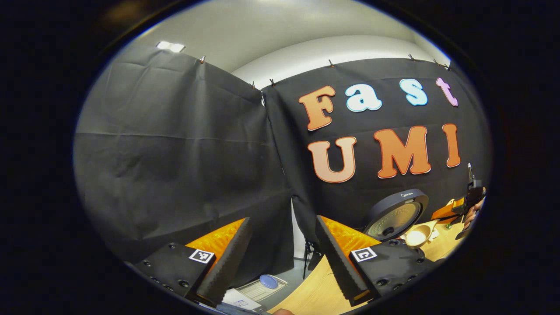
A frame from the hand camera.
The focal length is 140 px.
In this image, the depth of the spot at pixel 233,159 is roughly 686 mm.
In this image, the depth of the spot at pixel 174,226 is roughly 302 mm.
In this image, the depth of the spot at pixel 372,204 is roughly 732 mm.
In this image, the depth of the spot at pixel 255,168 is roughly 839 mm.
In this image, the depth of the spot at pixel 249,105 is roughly 983 mm.
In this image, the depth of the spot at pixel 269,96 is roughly 1213 mm.
